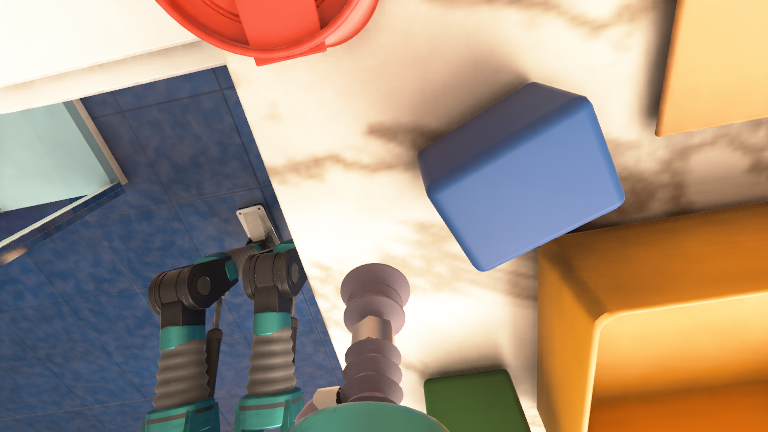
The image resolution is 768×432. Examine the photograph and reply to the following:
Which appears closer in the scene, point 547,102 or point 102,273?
point 547,102

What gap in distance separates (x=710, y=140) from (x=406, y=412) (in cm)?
16.0

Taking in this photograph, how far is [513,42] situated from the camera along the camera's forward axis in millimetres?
120

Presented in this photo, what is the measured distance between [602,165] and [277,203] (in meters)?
1.093

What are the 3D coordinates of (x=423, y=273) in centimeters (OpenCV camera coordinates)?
(1.9, 2.8, 16.6)

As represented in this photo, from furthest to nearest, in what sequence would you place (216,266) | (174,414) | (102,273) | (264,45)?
(102,273) > (216,266) > (174,414) > (264,45)

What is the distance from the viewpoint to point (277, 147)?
13.7 cm

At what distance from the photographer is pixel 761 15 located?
0.108 meters

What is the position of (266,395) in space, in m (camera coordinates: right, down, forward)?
(-0.208, 0.317, 0.603)

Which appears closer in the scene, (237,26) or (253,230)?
(237,26)

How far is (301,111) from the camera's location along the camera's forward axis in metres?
0.130

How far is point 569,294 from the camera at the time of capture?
130mm

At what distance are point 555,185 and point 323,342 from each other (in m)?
1.440

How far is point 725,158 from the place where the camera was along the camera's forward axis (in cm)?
13.9

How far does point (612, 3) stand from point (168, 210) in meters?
1.280

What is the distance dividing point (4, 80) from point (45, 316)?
1373 mm

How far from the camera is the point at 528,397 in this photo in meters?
0.210

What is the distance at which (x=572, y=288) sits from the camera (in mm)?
129

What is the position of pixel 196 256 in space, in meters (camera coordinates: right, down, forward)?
(-0.664, 0.143, 1.208)

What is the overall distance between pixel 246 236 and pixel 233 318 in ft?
1.298

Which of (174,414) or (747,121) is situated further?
(174,414)

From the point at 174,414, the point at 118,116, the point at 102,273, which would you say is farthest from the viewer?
the point at 102,273

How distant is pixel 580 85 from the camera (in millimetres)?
126
